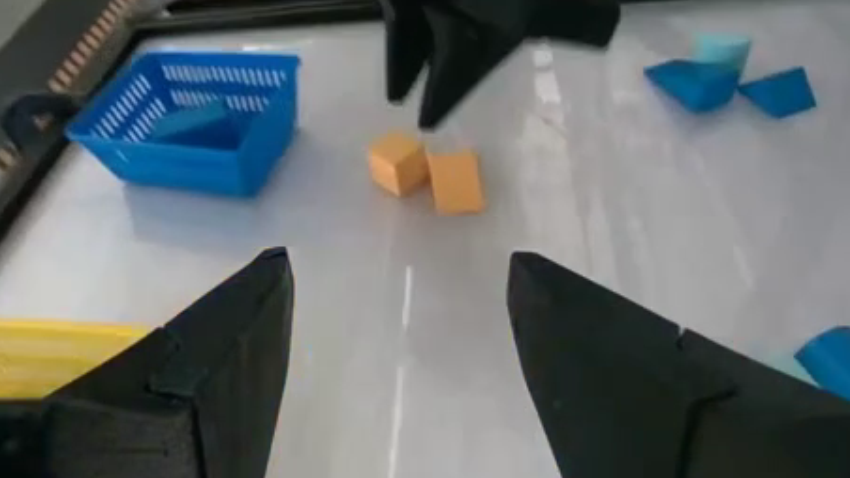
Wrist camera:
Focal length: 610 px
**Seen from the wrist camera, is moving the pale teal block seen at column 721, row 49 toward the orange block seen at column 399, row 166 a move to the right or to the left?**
Left

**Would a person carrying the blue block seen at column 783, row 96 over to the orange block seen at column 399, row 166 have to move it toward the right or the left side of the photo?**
Left

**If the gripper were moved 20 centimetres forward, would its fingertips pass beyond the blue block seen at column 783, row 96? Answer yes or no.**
No

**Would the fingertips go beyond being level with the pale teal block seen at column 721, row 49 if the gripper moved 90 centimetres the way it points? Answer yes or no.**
Yes

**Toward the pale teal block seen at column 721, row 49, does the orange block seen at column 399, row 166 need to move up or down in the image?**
Up

